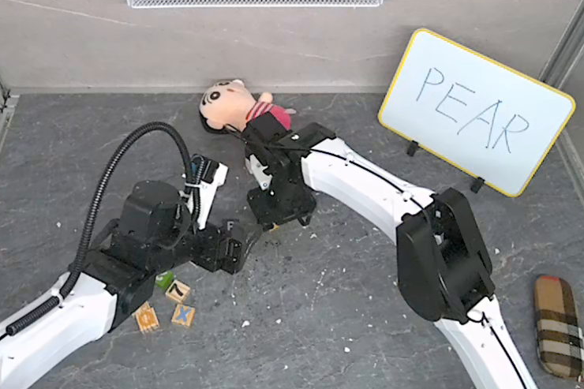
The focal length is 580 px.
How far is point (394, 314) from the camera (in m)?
0.925
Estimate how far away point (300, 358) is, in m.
0.878
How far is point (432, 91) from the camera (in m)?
1.069
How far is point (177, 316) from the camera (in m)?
0.907
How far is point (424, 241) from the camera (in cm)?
61.3
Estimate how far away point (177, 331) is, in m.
0.900
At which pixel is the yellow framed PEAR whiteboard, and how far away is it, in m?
(503, 127), 1.019 m
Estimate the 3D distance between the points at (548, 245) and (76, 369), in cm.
81.5
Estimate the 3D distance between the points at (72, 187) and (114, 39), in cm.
31.0
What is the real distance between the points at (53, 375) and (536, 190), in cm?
89.7
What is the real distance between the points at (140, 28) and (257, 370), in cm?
68.0
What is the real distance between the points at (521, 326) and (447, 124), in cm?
36.8
